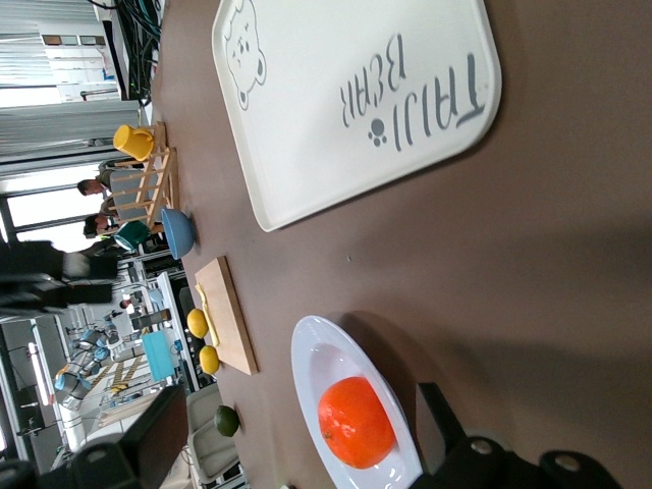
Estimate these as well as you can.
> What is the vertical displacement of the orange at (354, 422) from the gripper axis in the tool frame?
Down 10.4cm
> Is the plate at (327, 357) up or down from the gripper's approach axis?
Down
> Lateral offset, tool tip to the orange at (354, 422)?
Right 3.3cm
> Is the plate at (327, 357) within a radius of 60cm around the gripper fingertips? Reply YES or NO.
YES
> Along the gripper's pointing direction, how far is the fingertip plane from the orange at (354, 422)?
15.0cm
